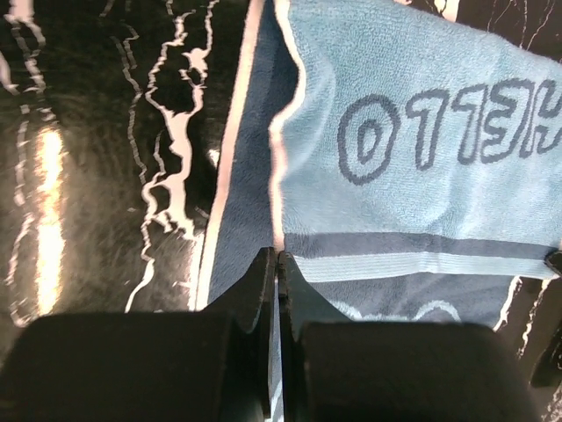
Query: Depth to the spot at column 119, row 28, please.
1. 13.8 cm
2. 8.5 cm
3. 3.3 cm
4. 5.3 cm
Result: 1.
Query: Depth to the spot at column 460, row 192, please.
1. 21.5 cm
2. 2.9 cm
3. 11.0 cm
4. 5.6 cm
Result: 1.
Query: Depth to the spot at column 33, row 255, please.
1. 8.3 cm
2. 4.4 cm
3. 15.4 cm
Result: 3.
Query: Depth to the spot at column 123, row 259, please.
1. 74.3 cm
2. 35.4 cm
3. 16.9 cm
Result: 3.
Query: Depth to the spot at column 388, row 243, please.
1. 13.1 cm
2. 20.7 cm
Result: 2.
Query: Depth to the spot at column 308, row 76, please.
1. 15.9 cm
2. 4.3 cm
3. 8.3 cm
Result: 1.
